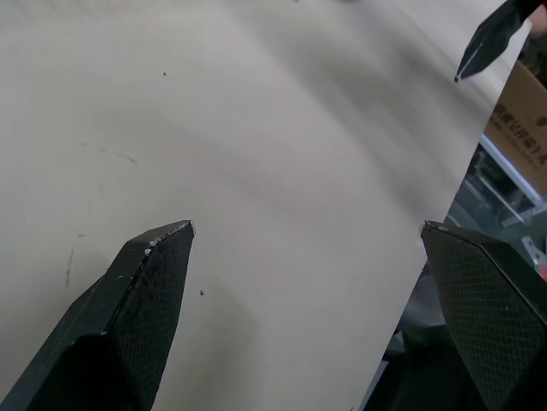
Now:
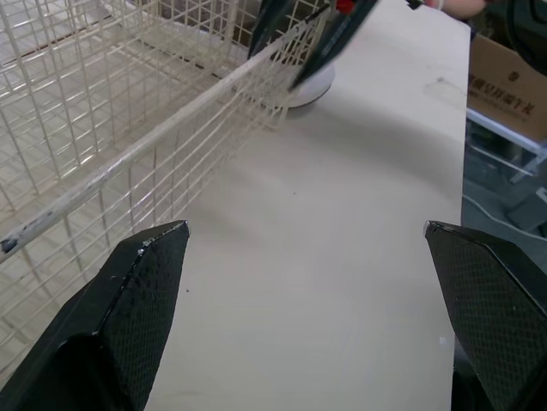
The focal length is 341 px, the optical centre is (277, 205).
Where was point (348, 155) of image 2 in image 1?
[379, 58]
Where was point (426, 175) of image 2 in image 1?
[450, 114]
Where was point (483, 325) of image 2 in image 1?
on the gripper
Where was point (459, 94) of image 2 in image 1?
[504, 70]
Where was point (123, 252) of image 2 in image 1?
on the gripper
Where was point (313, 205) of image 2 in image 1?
[328, 76]
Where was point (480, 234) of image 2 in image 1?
on the gripper
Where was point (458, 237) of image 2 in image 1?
on the gripper
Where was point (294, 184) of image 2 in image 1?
[315, 50]
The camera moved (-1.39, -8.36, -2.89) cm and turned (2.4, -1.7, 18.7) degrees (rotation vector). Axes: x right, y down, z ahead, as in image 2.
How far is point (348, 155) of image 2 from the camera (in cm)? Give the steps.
Same point in image 1: (379, 58)
Lens distortion: small
Without the rotation = (379, 58) rotated by (-2.4, 1.7, -18.7) degrees = (338, 47)
Shift in y = 47 − 155 = -108 px
Pixels from centre = 47 − 205 = -158 px
Depth = (focal length × move down − pixels from centre × move ahead) / shift = (341 × (-8.36) − (-158) × (-2.89)) / (-108) = (-2850.76 − 456.62) / (-108) = -3307.38 / (-108) = 30.6 cm
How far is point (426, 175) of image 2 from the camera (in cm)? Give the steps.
Same point in image 1: (450, 114)
Lens distortion: small
Without the rotation = (450, 114) rotated by (-2.4, 1.7, -18.7) degrees = (424, 76)
Shift in y = 76 − 175 = -99 px
Pixels from centre = 76 − 205 = -129 px
Depth = (focal length × move down − pixels from centre × move ahead) / shift = (341 × (-8.36) − (-129) × (-2.89)) / (-99) = (-2850.76 − 372.81) / (-99) = -3223.57 / (-99) = 32.6 cm
